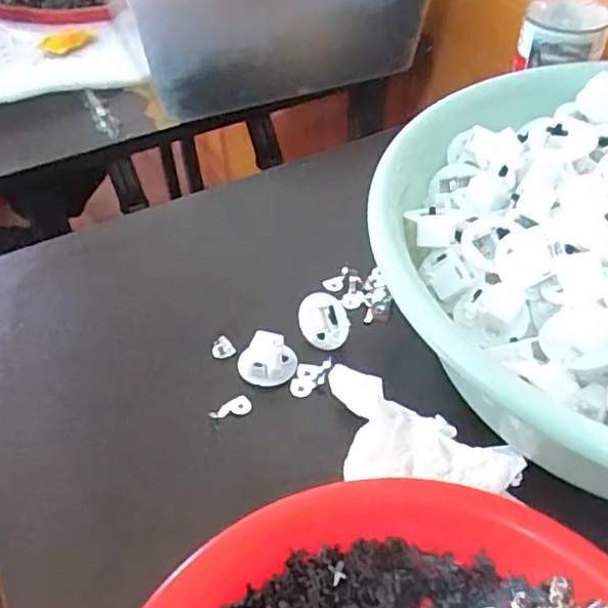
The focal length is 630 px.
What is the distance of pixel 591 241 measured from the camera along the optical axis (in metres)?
0.286

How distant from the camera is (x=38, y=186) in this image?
56.3 centimetres

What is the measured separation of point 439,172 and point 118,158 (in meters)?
0.321

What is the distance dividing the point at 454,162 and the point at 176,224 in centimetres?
20.0

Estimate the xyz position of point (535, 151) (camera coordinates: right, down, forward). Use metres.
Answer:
(0.121, -0.079, 0.328)

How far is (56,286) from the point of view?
0.417 meters

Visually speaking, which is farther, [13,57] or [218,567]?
[13,57]

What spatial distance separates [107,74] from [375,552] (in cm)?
51.3

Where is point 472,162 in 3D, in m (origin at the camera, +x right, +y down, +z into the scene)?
(0.094, -0.079, 0.354)

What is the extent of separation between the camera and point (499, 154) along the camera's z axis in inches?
13.25

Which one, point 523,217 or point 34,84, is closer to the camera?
point 523,217

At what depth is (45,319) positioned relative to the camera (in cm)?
39.9

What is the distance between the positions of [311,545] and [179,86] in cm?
41.4

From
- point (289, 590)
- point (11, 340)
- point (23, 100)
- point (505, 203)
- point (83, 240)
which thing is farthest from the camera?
point (23, 100)

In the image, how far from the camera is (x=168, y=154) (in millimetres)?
597

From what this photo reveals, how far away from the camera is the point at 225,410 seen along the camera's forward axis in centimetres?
34.3

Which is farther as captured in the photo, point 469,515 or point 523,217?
point 523,217

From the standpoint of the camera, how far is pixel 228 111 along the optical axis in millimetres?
591

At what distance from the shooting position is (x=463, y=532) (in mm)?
272

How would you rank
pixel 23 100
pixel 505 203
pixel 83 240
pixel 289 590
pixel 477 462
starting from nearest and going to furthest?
pixel 289 590, pixel 477 462, pixel 505 203, pixel 83 240, pixel 23 100

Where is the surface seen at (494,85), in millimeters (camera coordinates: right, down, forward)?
(115, -132, 383)

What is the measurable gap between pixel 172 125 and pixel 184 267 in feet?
0.628

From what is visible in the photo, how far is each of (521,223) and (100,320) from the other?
0.253 meters
